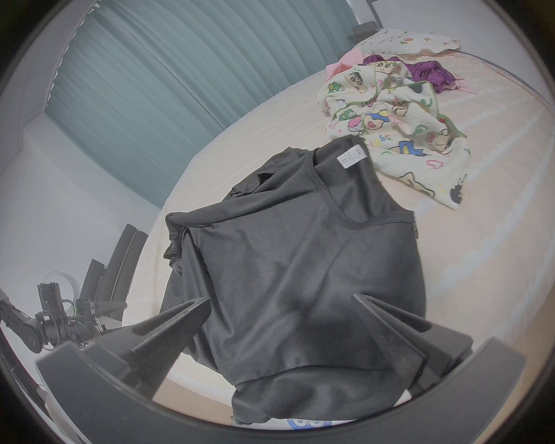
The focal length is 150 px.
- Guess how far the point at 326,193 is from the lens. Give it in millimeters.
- approx. 196 mm
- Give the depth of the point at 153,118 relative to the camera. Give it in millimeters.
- approx. 1105 mm
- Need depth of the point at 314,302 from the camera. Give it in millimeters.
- approx. 135 mm
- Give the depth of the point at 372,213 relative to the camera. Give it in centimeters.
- approx. 15.4 cm
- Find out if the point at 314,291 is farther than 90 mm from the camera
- yes
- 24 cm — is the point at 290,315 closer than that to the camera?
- yes
